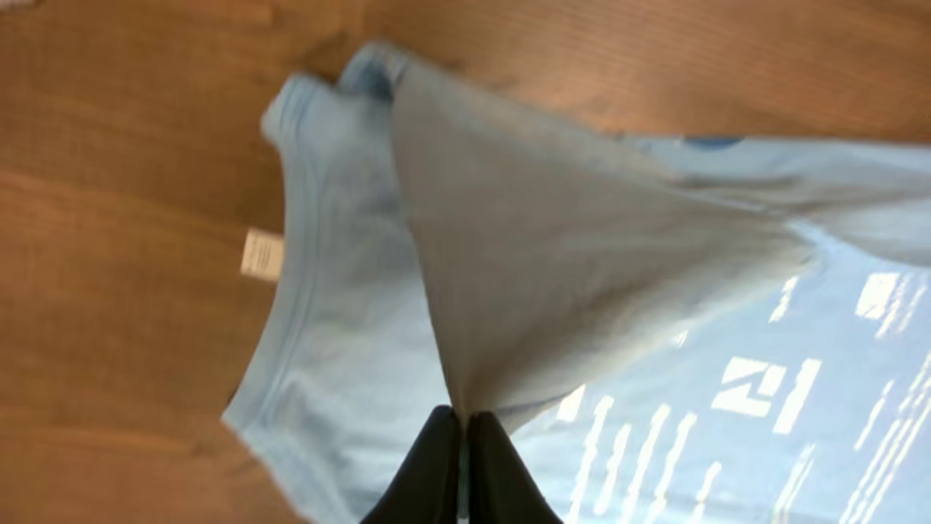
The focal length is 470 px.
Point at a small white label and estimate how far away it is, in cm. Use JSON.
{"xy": [264, 253], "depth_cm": 28.2}
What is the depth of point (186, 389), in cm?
31.1
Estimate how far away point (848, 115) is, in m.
0.263
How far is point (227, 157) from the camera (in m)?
0.264
